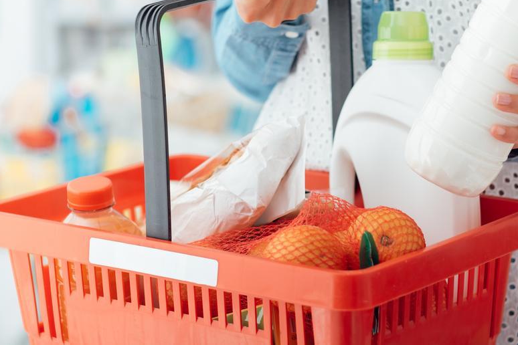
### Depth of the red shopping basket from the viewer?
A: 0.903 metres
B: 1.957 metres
A

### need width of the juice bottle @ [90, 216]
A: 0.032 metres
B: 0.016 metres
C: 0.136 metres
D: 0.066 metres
D

